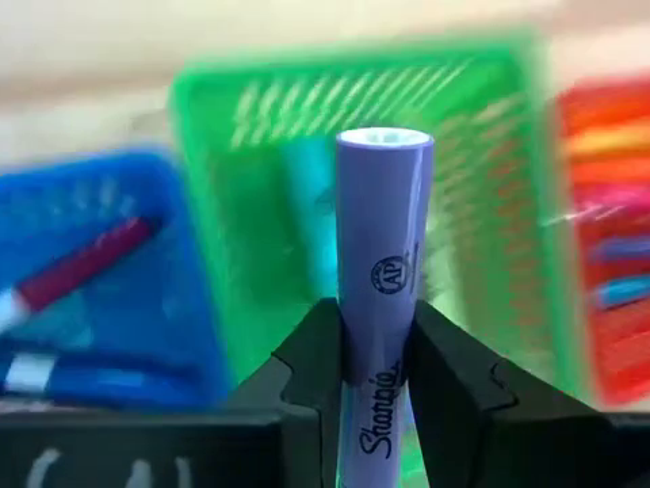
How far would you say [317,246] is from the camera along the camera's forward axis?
0.163 m

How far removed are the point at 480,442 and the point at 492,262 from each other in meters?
0.122

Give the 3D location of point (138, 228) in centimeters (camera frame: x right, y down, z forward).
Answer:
(-6.4, -0.5, 15.3)

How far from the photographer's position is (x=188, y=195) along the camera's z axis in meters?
0.114

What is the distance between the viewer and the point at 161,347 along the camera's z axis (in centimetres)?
16.4

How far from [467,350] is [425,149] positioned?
36 millimetres

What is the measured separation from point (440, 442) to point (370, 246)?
0.036 meters

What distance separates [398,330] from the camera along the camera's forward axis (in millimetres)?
88

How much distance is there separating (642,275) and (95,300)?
255 mm

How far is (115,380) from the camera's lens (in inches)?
6.21

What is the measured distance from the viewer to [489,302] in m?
0.176

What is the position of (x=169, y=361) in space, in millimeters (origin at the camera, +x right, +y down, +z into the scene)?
(-58, 44, 165)

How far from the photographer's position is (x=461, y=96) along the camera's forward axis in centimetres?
15.5

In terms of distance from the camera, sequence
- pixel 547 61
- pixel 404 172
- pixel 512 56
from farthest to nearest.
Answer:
pixel 547 61 > pixel 512 56 > pixel 404 172

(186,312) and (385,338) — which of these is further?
(186,312)

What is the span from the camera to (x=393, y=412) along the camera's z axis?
94 mm

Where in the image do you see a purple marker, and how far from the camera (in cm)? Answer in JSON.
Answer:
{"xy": [381, 217], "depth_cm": 7.8}

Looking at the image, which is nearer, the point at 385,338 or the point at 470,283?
the point at 385,338
